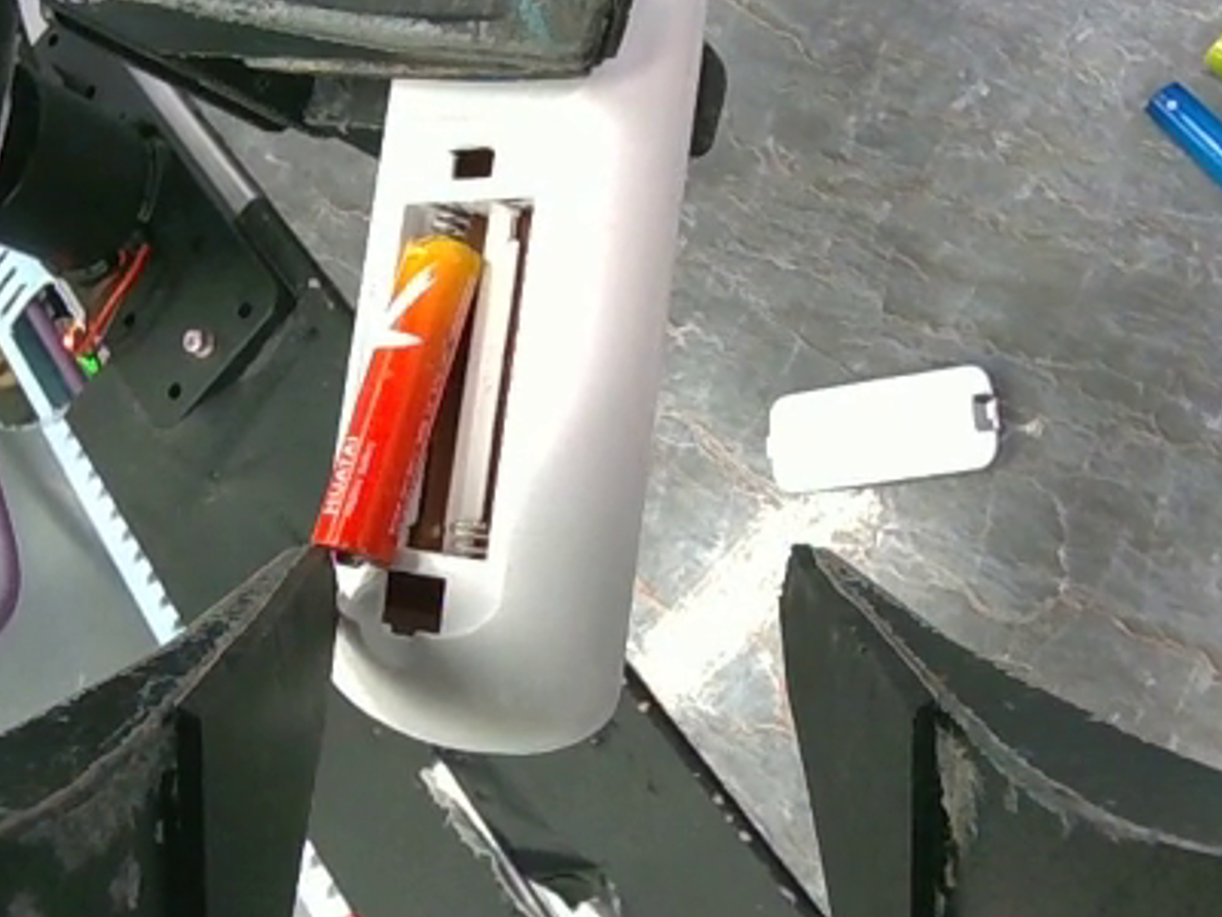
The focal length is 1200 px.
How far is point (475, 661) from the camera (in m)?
0.144
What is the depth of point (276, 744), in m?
0.115
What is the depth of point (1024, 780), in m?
0.077
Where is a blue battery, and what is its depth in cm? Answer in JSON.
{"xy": [1177, 111], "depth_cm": 29.3}
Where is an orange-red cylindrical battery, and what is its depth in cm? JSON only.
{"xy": [398, 401], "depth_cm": 14.7}
